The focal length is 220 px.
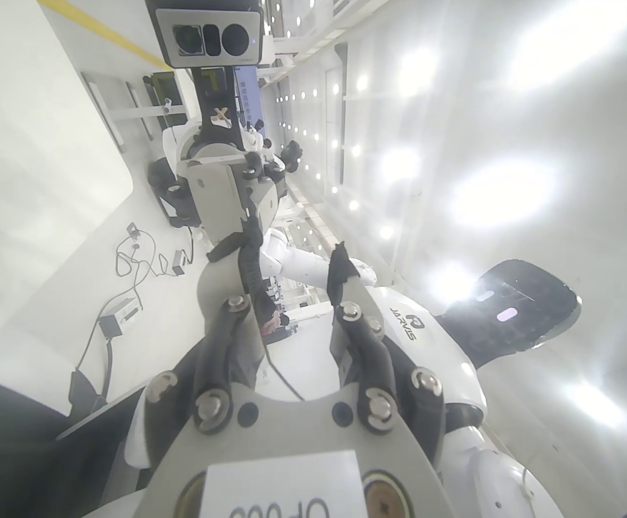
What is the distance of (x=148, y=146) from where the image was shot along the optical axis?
210.5cm

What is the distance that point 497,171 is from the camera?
327.5 cm

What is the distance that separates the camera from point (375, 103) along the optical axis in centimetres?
494.9

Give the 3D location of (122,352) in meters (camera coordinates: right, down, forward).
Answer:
(-1.140, 0.555, 1.246)

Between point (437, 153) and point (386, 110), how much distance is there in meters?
1.640

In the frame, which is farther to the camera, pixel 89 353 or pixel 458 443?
pixel 89 353

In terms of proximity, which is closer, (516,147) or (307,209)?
(516,147)

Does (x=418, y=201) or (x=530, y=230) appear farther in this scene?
(x=418, y=201)

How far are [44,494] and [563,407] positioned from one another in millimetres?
4934

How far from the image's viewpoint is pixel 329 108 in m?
6.362

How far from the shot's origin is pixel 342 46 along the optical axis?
5.449 metres

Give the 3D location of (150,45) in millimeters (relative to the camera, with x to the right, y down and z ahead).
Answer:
(-2059, -2686, 2634)

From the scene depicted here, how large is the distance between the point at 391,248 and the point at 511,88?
10.412 ft

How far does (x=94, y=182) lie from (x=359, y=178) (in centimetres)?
605.7

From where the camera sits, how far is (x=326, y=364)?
1.358 feet

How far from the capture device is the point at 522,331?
0.468m

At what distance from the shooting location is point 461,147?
3636 mm
